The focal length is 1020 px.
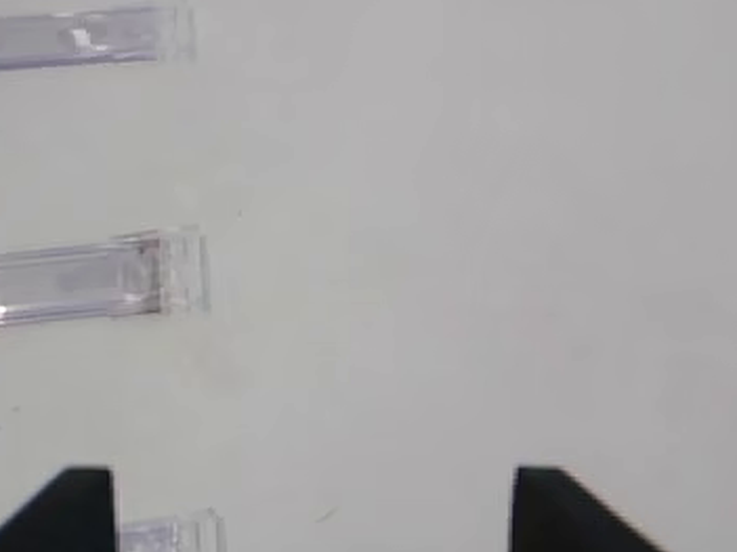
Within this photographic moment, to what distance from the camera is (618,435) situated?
0.36 metres

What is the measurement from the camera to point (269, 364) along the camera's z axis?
1.235 ft

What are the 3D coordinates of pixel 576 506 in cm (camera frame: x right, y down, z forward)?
(2.1, 2.4, 10.6)

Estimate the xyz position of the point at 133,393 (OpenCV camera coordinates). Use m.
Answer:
(-0.085, 0.043, 0.366)

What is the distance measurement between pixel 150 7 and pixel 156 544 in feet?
0.93

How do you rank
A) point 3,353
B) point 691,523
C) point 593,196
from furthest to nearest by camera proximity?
point 593,196
point 3,353
point 691,523

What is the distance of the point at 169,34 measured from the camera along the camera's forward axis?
491 millimetres

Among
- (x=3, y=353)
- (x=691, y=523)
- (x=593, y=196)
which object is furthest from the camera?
(x=593, y=196)

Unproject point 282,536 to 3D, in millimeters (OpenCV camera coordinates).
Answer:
(-28, 86, 334)

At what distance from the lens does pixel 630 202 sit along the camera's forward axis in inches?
17.06

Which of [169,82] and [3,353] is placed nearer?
[3,353]

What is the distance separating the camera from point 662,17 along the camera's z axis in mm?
510

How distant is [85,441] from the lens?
35.3 centimetres

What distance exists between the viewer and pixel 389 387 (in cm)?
37.2

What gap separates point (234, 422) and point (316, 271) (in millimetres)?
75

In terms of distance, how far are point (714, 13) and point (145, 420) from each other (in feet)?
1.11

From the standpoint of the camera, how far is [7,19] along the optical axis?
19.44 inches

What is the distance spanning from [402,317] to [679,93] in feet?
0.59

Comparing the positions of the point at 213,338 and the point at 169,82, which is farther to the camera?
the point at 169,82

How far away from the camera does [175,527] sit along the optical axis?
13.16 inches

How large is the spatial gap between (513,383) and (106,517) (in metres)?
0.28

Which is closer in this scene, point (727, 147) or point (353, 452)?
point (353, 452)

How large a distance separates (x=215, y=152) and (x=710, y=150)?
0.21m
